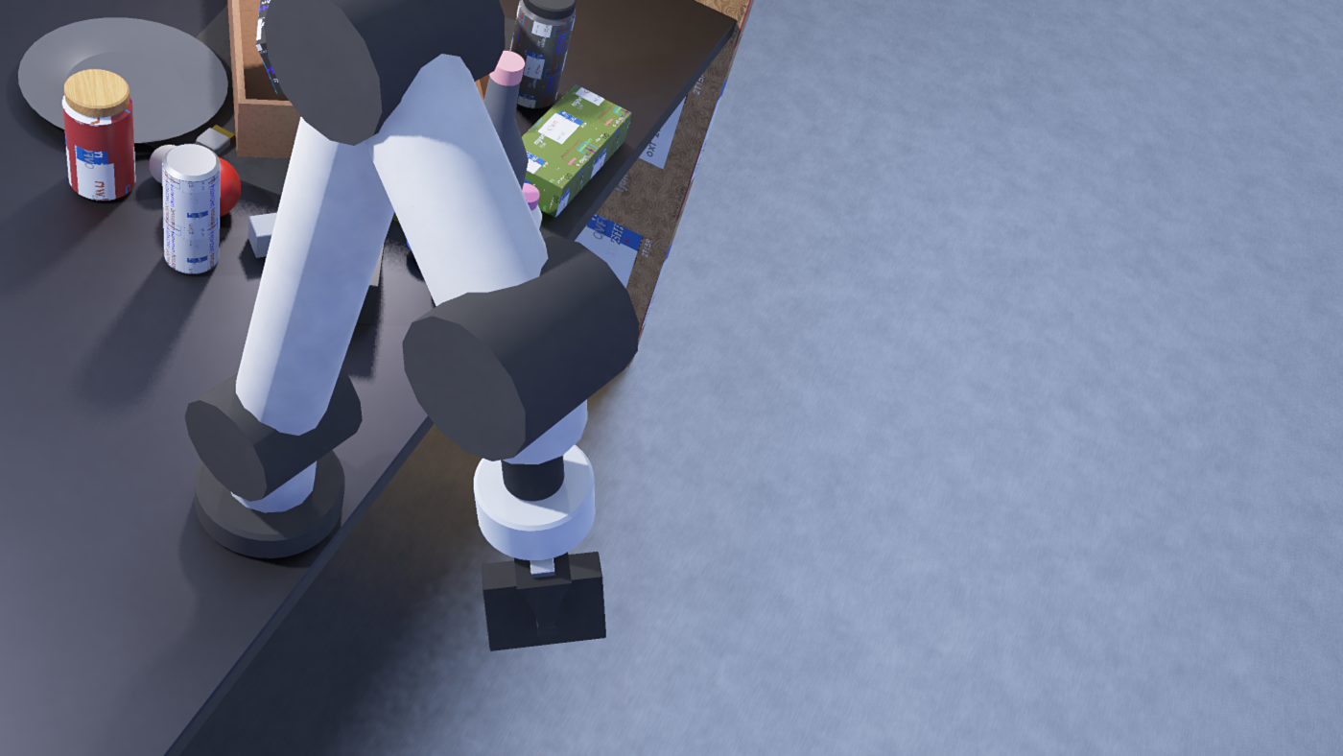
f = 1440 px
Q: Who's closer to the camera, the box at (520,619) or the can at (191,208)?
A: the box
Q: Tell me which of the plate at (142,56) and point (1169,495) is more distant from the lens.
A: point (1169,495)
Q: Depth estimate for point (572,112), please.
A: 1.71 m
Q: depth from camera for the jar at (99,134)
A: 1.43 m
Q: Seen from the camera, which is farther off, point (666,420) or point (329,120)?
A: point (666,420)
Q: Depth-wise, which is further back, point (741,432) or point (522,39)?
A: point (741,432)
